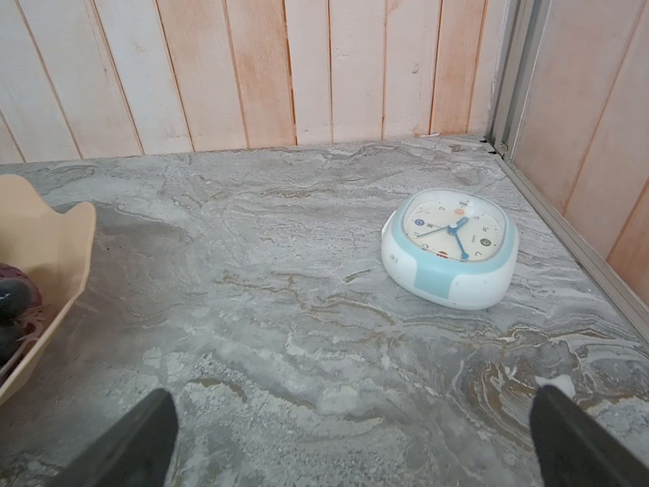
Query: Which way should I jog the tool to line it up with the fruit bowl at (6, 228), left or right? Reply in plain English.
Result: Relative to the gripper, the fruit bowl is on the left.
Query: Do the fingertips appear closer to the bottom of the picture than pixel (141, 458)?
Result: No.
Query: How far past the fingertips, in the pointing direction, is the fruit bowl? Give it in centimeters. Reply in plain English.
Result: Measured along the approach axis, the fingertips are short of the fruit bowl by 17.5 cm.
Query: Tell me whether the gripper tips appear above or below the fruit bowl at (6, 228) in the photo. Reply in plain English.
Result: In the photo, the gripper tips are below the fruit bowl at (6, 228).
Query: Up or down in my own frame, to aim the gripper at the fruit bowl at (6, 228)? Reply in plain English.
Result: In the gripper's frame, the vertical direction toward the fruit bowl at (6, 228) is down.
